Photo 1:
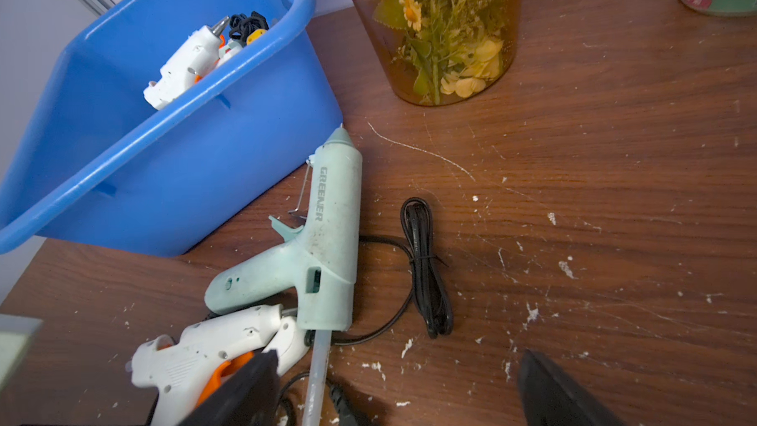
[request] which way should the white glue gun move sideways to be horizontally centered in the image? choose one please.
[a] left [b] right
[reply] b
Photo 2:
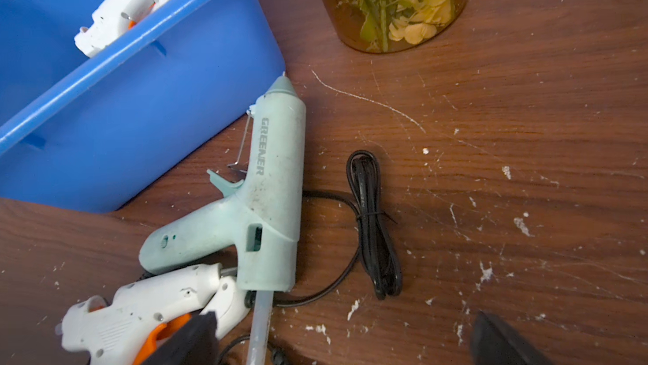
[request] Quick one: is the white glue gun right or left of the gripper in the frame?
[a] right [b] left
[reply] b
